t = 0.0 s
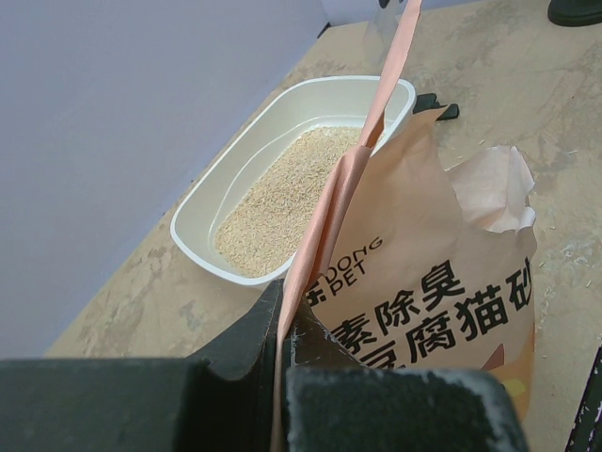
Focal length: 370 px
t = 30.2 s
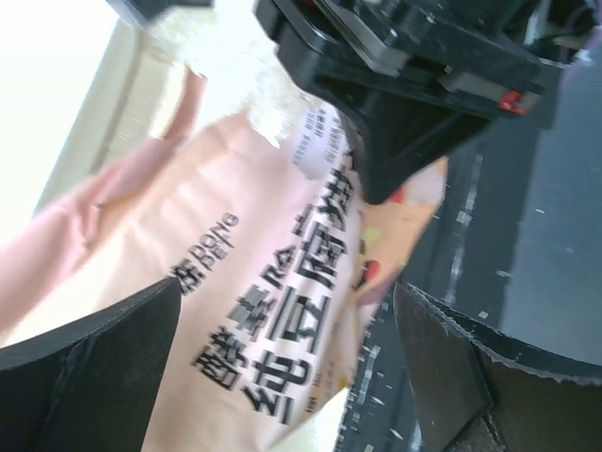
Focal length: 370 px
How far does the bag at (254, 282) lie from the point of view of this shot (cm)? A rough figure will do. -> 18
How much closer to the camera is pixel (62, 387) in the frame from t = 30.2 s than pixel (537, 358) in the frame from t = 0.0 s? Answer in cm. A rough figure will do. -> 23
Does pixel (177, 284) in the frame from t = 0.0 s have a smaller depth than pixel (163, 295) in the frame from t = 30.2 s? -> no
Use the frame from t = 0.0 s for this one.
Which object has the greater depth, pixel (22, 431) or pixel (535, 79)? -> pixel (535, 79)
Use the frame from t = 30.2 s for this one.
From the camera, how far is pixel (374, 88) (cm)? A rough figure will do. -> 12
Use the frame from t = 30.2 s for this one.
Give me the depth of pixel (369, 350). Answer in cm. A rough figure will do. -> 31
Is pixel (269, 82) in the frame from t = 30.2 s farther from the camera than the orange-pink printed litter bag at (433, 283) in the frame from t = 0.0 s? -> yes
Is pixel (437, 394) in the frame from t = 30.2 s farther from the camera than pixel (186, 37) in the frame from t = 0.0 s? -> no
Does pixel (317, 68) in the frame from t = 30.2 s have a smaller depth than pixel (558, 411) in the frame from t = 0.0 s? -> yes
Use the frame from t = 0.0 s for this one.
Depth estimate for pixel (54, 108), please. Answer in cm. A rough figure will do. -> 60
